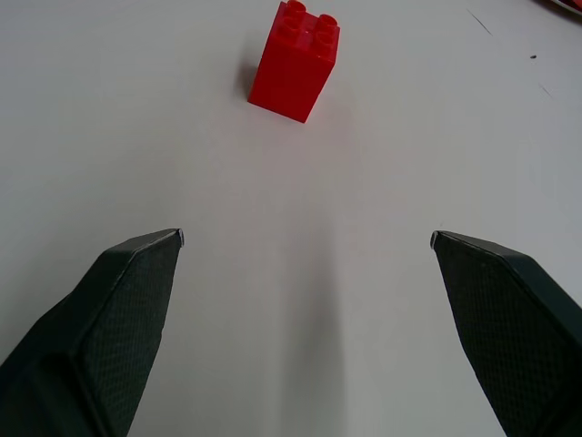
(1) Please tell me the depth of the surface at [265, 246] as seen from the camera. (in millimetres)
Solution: 143 mm.
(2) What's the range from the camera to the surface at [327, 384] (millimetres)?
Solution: 123 mm.
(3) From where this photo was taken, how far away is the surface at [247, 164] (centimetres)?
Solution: 16.4 cm.
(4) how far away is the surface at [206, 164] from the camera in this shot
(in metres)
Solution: 0.156 m.
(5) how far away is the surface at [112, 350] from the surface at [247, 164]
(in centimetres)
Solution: 11.4 cm.
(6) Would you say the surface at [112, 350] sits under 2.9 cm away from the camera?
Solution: Nope.
